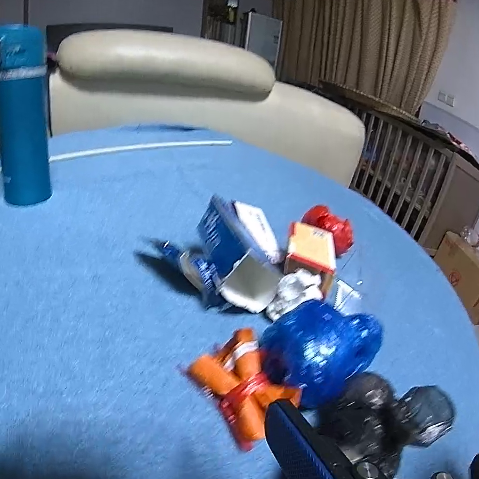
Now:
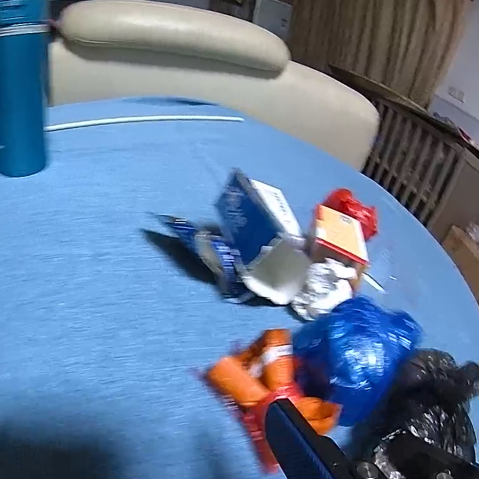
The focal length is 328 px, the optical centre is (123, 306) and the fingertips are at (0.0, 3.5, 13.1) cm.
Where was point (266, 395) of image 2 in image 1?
[238, 384]
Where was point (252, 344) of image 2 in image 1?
[227, 344]
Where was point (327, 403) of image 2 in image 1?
[289, 388]
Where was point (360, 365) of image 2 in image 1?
[320, 356]
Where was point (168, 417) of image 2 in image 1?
[153, 407]
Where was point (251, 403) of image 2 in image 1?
[226, 391]
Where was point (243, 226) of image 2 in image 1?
[218, 245]
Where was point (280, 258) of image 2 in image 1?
[251, 271]
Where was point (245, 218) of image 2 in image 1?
[219, 238]
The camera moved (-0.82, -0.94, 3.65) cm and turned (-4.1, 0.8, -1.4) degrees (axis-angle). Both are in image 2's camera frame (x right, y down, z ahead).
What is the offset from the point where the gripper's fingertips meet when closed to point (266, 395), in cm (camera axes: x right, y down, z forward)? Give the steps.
Match in image 1: (238, 384)
Lens distortion: too large to triangulate
Estimated depth ~ 15.1 cm
Right of the camera ~ 7.3 cm
Down from the camera ~ 4.5 cm
Offset = (right, down, depth) - fingertips = (7.3, 4.5, 15.1) - (0.0, 3.5, 13.1) = (7.3, 1.0, 2.0) cm
Would the fingertips close on that exact spot? no
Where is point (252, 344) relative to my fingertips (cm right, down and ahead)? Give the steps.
Match in image 1: (227, 344)
Lens distortion: too large to triangulate
Estimated depth ~ 17.3 cm
Right of the camera ~ 7.3 cm
Down from the camera ~ 2.1 cm
Offset = (right, down, depth) - fingertips = (7.3, 2.1, 17.3) - (0.0, 3.5, 13.1) = (7.3, -1.4, 4.2) cm
Would the fingertips close on that exact spot? no
